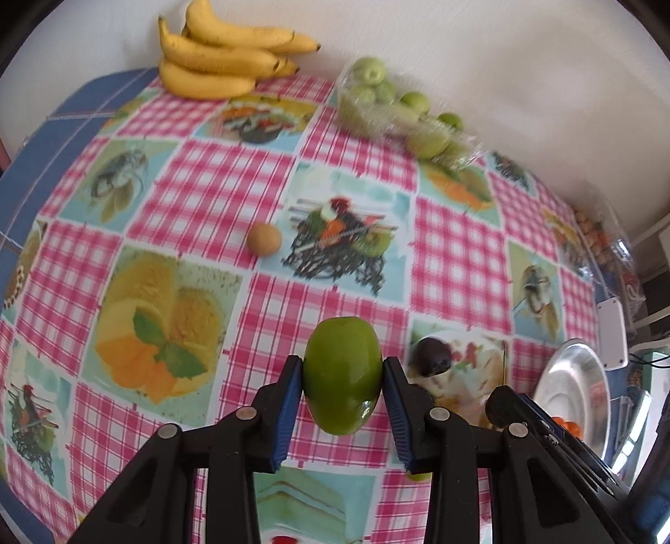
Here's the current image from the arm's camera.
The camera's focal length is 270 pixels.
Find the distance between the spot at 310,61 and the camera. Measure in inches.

Approximately 12.2 in.

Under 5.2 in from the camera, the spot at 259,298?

no

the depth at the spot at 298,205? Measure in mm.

I'd estimate 225 mm.

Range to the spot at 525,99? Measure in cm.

Somewhere near 27.6 cm.

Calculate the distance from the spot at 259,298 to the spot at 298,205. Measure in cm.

About 8.8 cm apart.

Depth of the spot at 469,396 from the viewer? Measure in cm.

18.8 cm or so.

